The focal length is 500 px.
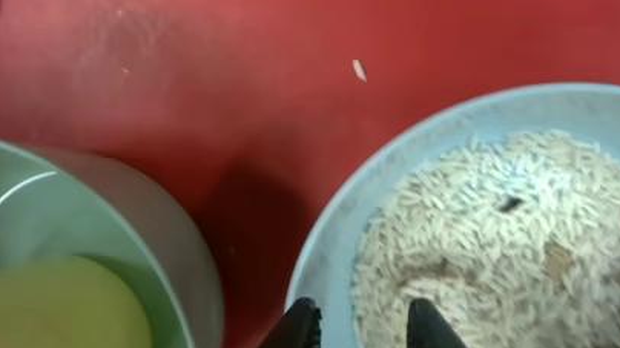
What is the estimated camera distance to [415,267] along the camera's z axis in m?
0.144

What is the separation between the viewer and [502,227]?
13.9 centimetres

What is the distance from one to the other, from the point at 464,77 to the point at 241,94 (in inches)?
2.64

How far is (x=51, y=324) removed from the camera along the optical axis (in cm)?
13.2

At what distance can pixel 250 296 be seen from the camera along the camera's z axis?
0.544ft

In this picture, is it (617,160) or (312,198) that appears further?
(312,198)

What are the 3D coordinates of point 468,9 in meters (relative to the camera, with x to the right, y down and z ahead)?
(0.046, -0.047, 0.136)

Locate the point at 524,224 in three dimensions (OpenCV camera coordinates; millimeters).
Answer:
(61, 15, 137)

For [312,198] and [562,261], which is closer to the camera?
[562,261]

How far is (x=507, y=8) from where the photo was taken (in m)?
0.134

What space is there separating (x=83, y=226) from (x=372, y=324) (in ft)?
0.313

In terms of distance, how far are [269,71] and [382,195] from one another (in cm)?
5.1

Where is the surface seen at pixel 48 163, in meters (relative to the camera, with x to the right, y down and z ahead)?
(-0.061, -0.003, 0.123)

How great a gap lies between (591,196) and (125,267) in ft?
0.465

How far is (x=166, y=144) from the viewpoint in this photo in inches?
6.39

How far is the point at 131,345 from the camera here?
0.499 ft

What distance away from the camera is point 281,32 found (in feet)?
0.487

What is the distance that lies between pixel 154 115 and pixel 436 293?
4.01 inches

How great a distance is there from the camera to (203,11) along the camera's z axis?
152 millimetres

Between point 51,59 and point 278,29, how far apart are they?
0.075 meters
